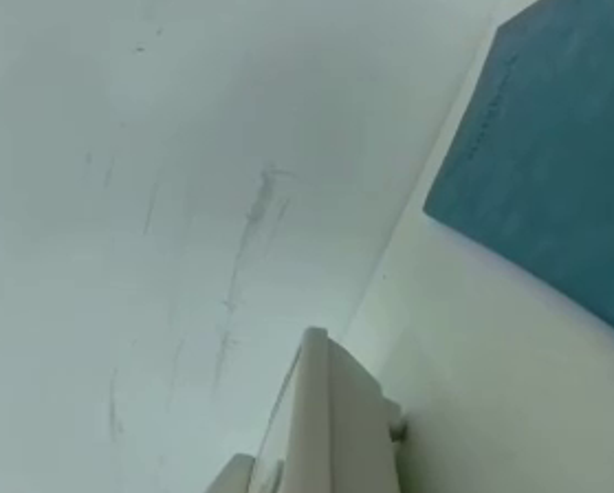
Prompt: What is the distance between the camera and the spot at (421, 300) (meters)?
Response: 0.219 meters

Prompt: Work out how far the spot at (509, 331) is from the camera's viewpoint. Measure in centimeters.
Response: 11.9 centimeters

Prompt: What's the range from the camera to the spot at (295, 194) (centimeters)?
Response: 36.0 centimeters

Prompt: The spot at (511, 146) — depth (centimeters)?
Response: 15.0 centimeters

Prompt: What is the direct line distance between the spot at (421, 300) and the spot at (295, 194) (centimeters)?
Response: 18.9 centimeters

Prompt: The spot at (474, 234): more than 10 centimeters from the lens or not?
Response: yes

